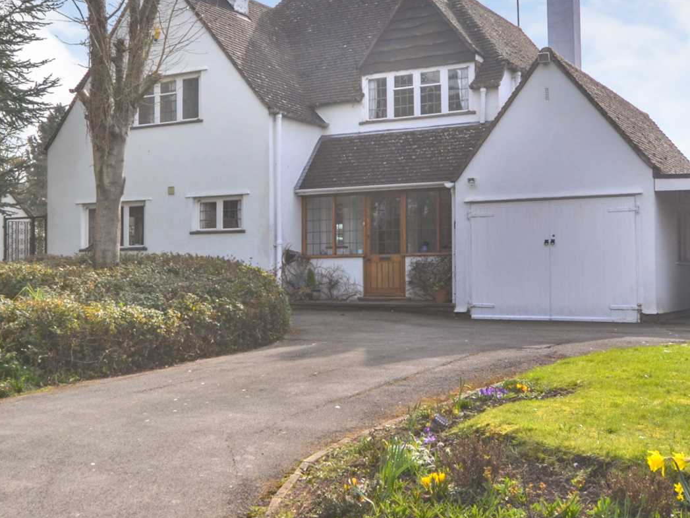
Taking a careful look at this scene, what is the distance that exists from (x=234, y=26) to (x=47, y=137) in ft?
71.8

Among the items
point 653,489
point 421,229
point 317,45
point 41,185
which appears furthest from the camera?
point 41,185

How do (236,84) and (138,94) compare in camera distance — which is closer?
(138,94)

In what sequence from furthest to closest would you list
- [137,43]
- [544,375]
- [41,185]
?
[41,185] → [137,43] → [544,375]

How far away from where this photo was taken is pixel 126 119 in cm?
1539

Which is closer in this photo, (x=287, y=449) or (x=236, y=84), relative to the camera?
(x=287, y=449)

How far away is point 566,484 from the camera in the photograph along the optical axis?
17.8ft

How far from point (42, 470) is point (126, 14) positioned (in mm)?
11542

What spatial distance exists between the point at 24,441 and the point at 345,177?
16.5 meters

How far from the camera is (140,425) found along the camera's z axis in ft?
25.7

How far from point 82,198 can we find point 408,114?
30.8 ft

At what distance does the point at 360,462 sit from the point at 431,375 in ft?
14.8

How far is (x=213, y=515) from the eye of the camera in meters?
5.63

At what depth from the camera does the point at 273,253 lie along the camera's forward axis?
22.8m

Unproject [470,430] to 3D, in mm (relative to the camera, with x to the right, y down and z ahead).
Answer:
(882, 1206, 6609)

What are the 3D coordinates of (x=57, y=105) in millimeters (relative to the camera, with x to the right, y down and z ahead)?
(-6184, -3276, 18938)

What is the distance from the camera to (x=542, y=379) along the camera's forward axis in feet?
29.9

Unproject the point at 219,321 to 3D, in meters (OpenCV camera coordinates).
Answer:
(-1.84, 0.91, 13.31)

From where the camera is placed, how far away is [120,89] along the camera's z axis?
50.0 ft

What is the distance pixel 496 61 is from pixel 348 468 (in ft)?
60.4

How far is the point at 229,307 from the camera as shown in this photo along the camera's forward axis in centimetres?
1358

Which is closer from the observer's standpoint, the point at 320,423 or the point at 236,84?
the point at 320,423

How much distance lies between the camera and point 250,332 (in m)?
14.0
